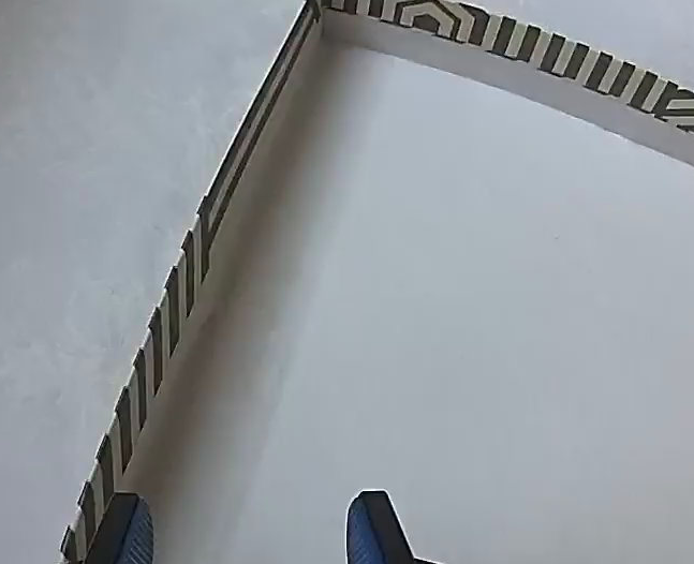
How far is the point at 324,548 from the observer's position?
0.567 feet

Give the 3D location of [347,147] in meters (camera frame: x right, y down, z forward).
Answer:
(0.001, -0.050, 0.240)

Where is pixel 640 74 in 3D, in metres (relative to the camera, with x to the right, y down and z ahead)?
(0.120, -0.084, 0.238)

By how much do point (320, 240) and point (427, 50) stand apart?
0.101 meters

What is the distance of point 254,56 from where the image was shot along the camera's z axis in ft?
0.848

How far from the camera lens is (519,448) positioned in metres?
0.195

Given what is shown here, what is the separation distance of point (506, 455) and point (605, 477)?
36mm

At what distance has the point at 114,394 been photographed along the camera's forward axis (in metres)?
0.186

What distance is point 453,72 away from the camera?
265mm

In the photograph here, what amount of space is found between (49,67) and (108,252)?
0.098 m

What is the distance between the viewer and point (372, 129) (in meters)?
0.246

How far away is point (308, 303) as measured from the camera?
8.19 inches

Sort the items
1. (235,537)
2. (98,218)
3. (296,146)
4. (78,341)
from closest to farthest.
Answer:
(235,537) → (78,341) → (98,218) → (296,146)

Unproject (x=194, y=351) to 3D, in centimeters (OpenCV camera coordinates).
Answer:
(-4.4, 2.0, 18.8)

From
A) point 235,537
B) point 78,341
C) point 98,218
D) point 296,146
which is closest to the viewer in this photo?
point 235,537

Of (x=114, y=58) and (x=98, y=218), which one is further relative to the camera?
(x=114, y=58)

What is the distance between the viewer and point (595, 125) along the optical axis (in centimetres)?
26.5

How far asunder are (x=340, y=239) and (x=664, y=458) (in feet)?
0.437

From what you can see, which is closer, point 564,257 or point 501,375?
point 501,375

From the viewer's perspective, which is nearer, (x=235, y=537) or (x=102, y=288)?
(x=235, y=537)

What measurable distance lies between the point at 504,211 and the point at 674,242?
75mm

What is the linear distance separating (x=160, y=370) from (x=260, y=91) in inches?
3.66

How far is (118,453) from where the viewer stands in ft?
0.496
